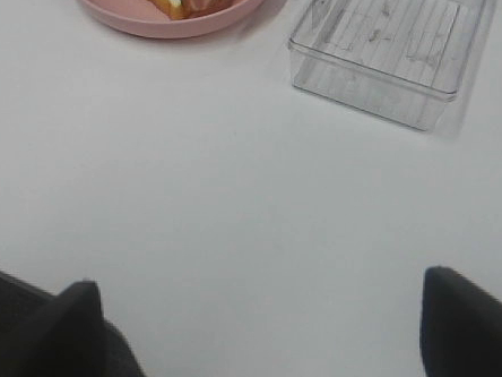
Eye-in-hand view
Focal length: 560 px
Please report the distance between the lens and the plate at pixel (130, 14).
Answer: 50.9 cm
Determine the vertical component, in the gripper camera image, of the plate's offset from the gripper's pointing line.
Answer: Up by 1.9 cm
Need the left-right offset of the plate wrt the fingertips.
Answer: Left by 10.2 cm
